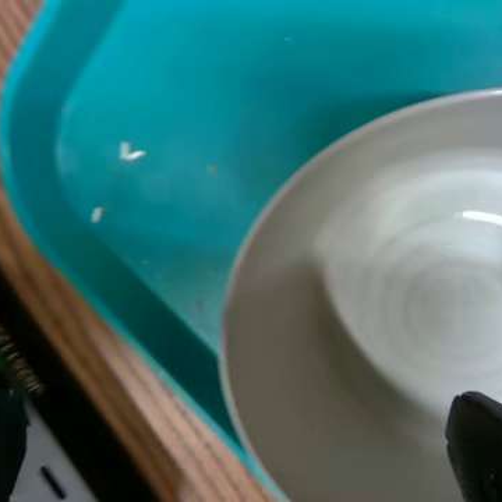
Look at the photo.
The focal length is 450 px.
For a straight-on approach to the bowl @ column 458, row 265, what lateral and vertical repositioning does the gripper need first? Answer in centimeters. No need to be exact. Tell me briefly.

You'd go 7 cm to the right and 1 cm up.

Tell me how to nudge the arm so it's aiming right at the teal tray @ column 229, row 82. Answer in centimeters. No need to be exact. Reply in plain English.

0 cm to the left and 6 cm up to line up with the teal tray.

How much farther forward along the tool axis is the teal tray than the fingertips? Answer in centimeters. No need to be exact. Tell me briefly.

I'd say 8 cm.

